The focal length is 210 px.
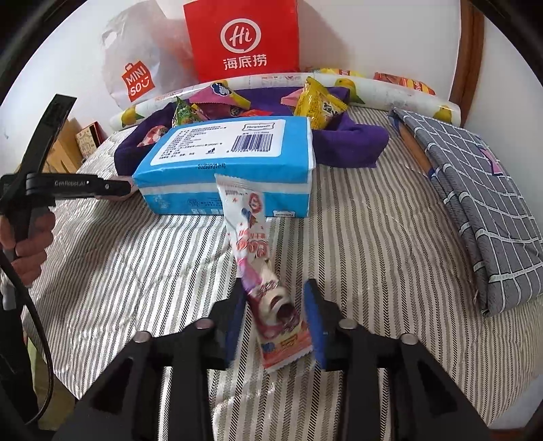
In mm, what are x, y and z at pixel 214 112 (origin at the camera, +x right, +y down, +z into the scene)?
(-92, -177, 266)

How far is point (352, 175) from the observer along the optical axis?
0.695 ft

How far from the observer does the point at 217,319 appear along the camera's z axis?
78 mm

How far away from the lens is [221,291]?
142 mm

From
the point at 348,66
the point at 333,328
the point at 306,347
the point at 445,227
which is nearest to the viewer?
the point at 333,328

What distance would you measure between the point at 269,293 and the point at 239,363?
60 millimetres

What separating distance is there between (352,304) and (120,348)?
0.18 metres

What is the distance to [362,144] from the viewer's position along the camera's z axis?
193mm

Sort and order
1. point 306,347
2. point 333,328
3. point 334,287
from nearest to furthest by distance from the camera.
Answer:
point 333,328, point 306,347, point 334,287

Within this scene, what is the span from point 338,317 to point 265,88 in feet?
1.31

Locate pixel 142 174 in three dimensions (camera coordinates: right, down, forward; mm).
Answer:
(-116, -49, 150)

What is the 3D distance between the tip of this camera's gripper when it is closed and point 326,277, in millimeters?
38

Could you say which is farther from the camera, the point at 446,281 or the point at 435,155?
the point at 435,155

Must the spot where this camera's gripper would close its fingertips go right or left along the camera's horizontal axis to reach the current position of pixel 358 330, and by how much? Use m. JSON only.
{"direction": "right", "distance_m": 0.030}

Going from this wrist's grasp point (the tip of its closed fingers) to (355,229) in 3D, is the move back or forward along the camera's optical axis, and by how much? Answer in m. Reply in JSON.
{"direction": "forward", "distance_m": 0.039}

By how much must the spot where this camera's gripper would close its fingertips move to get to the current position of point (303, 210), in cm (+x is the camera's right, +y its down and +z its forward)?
(2.1, -5.4, 4.0)

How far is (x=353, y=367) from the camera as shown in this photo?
5.1 cm

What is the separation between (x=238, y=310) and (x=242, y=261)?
0.080 feet

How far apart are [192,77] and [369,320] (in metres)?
0.56

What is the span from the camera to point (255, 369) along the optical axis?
0.11 m

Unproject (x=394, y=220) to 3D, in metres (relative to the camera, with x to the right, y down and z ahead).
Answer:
(0.110, -0.010, 0.172)

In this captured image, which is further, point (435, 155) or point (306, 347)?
point (435, 155)

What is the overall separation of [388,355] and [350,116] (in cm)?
37.2

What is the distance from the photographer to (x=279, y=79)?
31.9 cm

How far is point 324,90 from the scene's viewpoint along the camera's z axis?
0.713 feet

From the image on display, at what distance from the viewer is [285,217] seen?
0.18m

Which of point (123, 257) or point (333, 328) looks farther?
point (123, 257)
